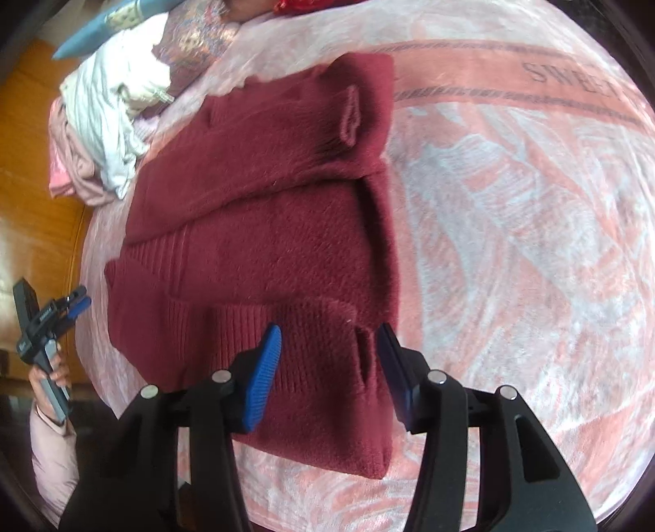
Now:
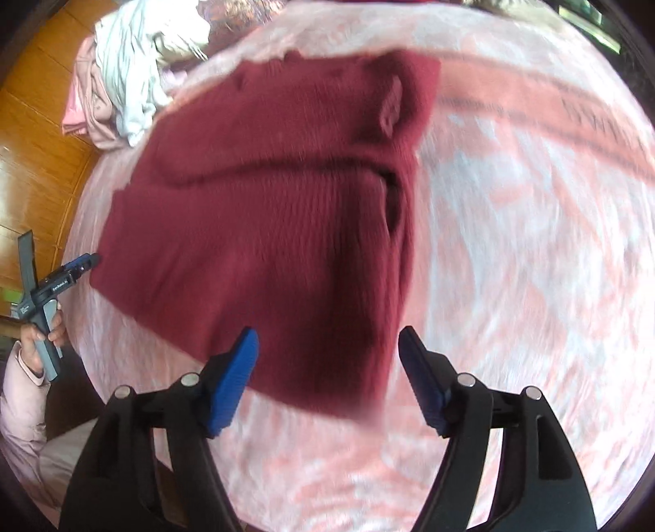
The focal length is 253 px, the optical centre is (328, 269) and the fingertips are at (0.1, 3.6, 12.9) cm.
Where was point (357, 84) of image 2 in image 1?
[315, 99]
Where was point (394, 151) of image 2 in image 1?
[361, 158]
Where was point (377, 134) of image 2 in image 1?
[342, 146]
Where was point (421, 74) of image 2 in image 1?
[374, 74]
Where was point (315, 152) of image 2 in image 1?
[287, 176]
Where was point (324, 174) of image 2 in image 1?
[299, 194]
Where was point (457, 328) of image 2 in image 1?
[455, 320]
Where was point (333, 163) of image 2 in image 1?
[305, 183]
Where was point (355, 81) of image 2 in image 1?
[312, 96]
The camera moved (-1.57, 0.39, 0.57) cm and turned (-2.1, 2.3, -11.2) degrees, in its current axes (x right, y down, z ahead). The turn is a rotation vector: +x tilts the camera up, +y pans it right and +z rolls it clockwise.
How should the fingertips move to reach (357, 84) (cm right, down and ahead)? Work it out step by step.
In image 1: (315, 99)
Lens distortion: too large to triangulate
Depth ≈ 20.3 cm
Right of the camera ≈ 2.9 cm
Down from the camera ≈ -18.7 cm
From the fingertips = (right, down, depth) − fingertips = (2.9, -18.7, 20.3) − (0.1, 3.6, 12.9) = (2.8, -22.3, 7.4) cm
Between the fingers? no
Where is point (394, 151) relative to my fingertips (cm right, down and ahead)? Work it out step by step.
In image 1: (361, 158)
Lens distortion: too large to triangulate
Depth ≈ 16.8 cm
Right of the camera ≈ 4.9 cm
Down from the camera ≈ -8.8 cm
From the fingertips = (right, down, depth) − fingertips = (4.9, -8.8, 16.8) − (0.1, 3.6, 12.9) = (4.8, -12.4, 3.9) cm
Between the fingers? no
